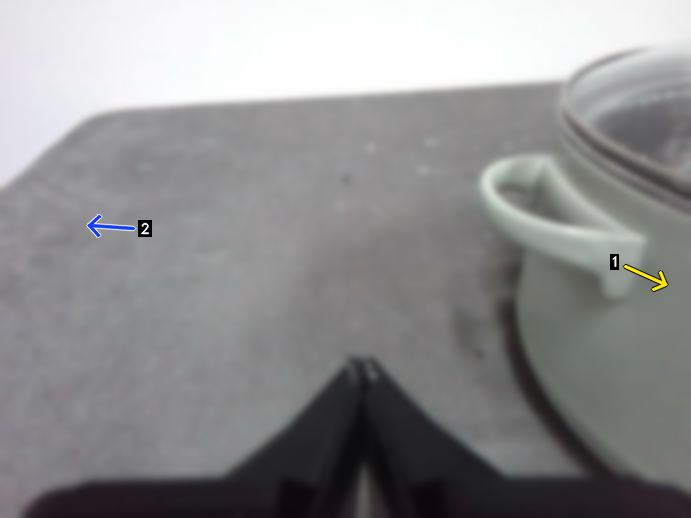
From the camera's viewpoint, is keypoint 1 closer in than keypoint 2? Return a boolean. true
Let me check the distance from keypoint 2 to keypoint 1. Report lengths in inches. approx. 17.4 inches
